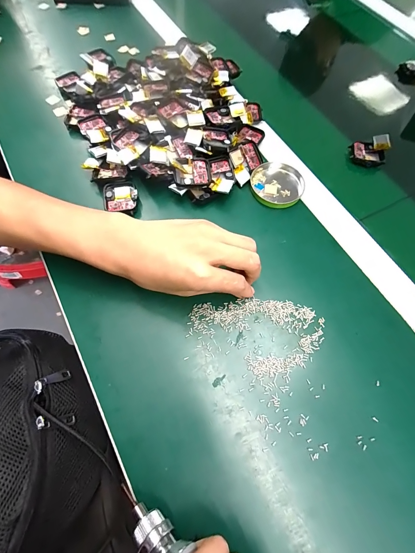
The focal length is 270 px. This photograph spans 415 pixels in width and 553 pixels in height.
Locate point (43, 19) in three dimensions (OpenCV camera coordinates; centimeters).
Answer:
(-29.1, -45.5, 51.2)

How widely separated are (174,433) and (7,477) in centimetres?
17.4

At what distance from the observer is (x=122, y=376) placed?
0.243 meters

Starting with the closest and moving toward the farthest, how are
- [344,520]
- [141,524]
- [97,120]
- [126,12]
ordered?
[141,524] → [344,520] → [97,120] → [126,12]

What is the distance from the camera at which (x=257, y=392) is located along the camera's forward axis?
0.777 ft

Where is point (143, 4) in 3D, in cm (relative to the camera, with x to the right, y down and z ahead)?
(-12.9, -55.2, 58.0)

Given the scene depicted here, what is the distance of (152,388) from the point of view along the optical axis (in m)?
0.239

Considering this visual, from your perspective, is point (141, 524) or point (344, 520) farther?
point (344, 520)

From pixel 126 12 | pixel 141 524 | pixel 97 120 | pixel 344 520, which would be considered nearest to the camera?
pixel 141 524

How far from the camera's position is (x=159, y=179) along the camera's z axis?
1.049 feet

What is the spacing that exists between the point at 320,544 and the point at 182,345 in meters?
0.186

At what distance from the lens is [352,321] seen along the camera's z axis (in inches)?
10.44

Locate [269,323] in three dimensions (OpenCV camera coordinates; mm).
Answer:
(63, 48, 265)

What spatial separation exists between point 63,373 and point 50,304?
0.841m

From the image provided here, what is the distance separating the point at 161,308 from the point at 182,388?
3.15 inches

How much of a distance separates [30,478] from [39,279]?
93.6 centimetres

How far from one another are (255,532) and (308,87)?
1.454 m

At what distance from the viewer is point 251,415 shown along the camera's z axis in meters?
0.229

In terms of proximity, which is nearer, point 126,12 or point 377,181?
point 377,181

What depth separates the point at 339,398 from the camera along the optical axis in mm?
234

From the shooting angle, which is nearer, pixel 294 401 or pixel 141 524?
pixel 141 524

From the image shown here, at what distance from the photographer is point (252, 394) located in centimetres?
23.6

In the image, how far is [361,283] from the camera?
283 millimetres
